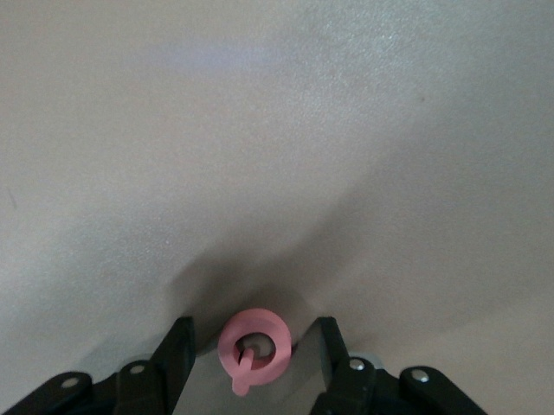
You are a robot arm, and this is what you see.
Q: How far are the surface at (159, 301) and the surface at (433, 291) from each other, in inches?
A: 4.9
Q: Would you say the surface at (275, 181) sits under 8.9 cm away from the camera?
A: no
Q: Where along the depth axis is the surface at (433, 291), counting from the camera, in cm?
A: 15.0
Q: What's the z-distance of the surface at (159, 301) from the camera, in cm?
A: 15.0
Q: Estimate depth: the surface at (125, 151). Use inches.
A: 5.6
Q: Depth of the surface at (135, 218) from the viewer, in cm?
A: 14.5
